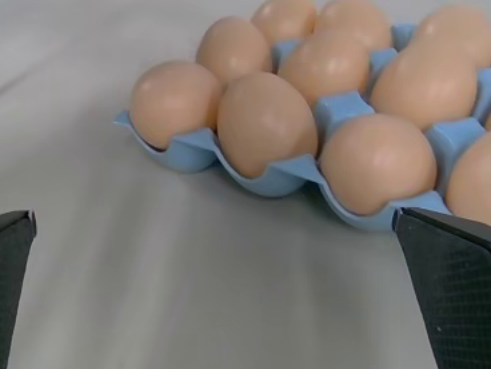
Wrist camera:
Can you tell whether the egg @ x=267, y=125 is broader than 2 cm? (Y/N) Y
